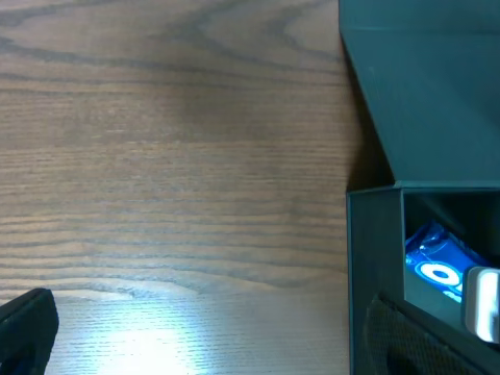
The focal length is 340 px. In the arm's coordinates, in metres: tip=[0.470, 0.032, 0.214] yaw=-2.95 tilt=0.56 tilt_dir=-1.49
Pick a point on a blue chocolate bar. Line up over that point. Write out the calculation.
Blue chocolate bar: at (441, 258)
Going straight down, the gripper lands at: (191, 247)
Gap right in the image ≈ 0.212 m
Gap up in the image ≈ -0.006 m
Image right, in the arm's axes = (cos(yaw), sin(yaw)) = (cos(-2.95), sin(-2.95)) = (-0.982, -0.190)
Image up, in the arm's axes = (-sin(yaw), cos(yaw)) = (0.190, -0.982)
Move = gap right × image right + gap up × image up = 0.212 × (-0.982, -0.190) + (-0.006) × (0.190, -0.982) = (-0.209, -0.034) m
New position = tip + move = (0.470, 0.032) + (-0.209, -0.034) = (0.261, -0.002) m
Distance to move = √((-0.209)² + (-0.034)²) = 0.212 m
Lined up already (within 0.02 m)? 0.212 ≥ 0.02, so no
